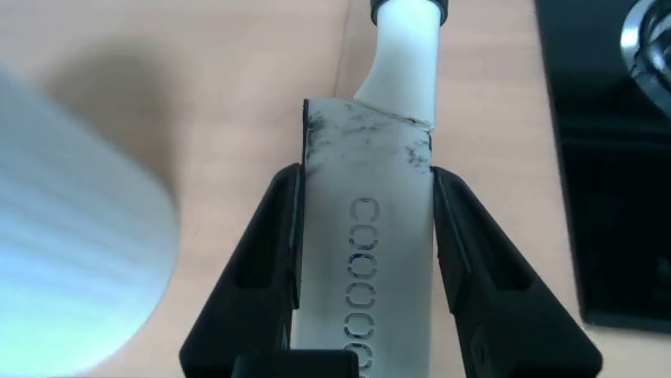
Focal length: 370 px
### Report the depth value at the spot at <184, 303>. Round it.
about 0.29 m

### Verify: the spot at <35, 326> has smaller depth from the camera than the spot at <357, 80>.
yes

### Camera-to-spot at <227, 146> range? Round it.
about 0.35 m

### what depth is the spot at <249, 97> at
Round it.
about 0.37 m

